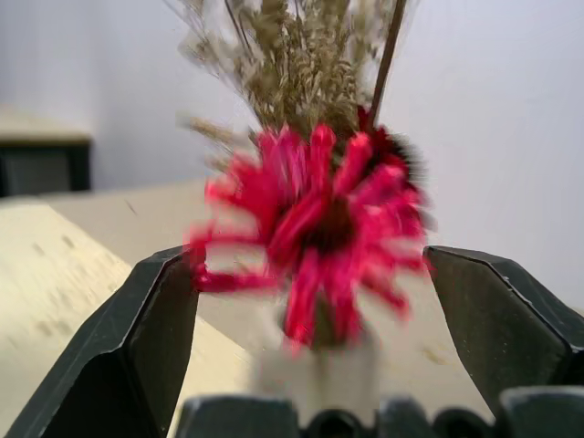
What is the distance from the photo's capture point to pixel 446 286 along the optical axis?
92mm

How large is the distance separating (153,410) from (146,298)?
0.069ft

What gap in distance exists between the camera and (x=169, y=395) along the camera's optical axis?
7.5cm

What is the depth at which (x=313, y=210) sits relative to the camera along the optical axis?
0.102 m

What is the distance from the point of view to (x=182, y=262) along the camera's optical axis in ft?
0.279

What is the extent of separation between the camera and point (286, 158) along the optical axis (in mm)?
108

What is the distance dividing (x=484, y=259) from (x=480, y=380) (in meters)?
0.027

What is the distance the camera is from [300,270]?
104mm

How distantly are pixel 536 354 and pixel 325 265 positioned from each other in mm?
54

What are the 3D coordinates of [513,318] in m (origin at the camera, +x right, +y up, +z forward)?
(0.044, -0.019, 0.069)

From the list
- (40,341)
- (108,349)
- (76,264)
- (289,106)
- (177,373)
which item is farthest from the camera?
(76,264)

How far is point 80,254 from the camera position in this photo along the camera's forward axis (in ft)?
1.420

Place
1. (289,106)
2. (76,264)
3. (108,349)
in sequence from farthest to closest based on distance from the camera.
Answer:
(76,264) → (289,106) → (108,349)

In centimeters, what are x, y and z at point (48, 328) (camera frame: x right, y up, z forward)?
(-19.9, -9.2, 29.7)

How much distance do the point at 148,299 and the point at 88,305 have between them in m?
0.322

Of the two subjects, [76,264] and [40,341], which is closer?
[40,341]

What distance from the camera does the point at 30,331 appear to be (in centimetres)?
29.1

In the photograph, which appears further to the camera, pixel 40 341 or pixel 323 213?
pixel 40 341

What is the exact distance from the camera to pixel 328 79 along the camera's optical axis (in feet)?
0.431

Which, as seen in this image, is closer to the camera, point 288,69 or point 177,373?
point 177,373

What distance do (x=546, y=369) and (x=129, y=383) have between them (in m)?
0.072

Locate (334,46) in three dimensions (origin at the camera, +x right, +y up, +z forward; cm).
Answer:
(1.7, 6.3, 13.1)
